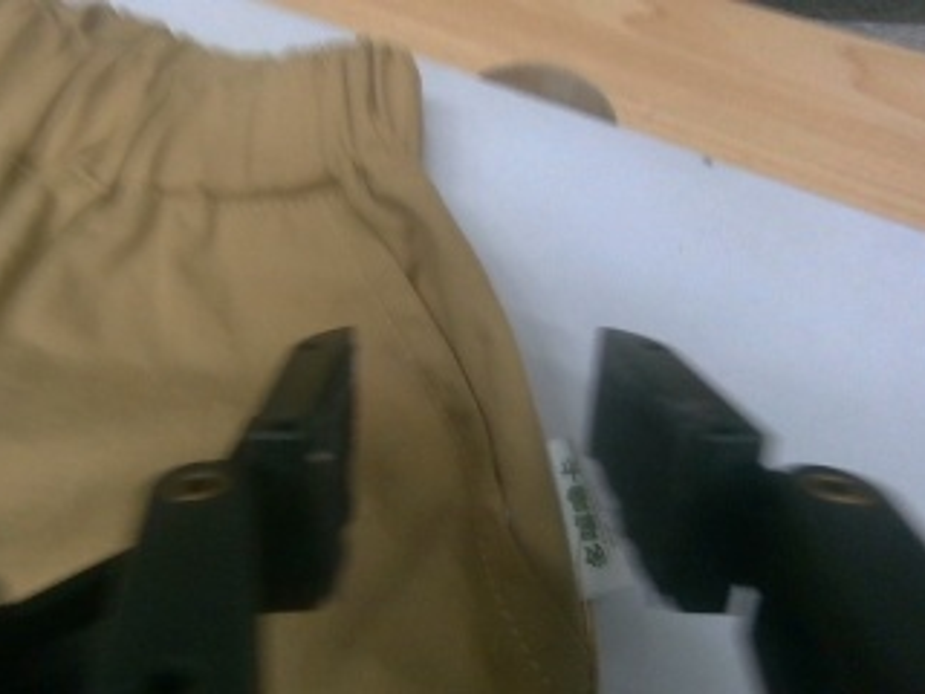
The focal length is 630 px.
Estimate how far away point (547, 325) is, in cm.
13.8
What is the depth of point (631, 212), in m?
0.151
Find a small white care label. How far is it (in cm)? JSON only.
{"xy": [585, 498], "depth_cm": 9.7}
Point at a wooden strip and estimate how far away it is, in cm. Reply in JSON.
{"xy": [802, 102], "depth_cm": 19.6}
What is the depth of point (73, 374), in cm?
11.1
